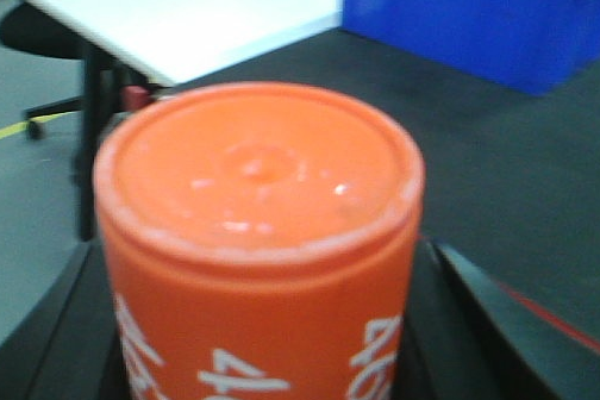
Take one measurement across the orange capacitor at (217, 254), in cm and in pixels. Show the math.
Actual span ≈ 4.1 cm
Endpoints: (104, 254), (413, 254)
Span in pixels = 413 - 104 = 309 px
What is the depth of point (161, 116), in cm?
9.3
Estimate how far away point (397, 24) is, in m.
0.838
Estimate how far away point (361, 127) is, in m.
0.090
